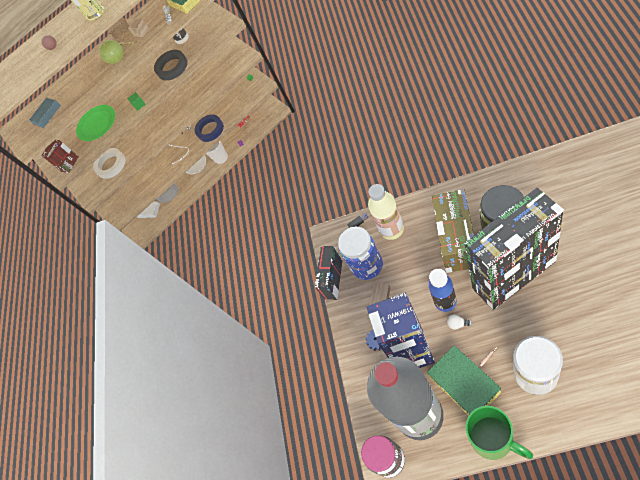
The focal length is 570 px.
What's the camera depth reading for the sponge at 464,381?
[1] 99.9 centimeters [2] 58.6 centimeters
1
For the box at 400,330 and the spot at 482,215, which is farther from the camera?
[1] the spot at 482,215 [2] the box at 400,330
1
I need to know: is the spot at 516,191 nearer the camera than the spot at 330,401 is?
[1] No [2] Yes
2
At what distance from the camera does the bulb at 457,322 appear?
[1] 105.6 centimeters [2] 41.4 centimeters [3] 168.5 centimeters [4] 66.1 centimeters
1
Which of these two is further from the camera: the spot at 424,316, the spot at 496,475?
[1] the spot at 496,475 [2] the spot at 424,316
1
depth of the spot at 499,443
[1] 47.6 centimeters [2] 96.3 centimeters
2
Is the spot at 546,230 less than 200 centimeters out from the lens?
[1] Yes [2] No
1
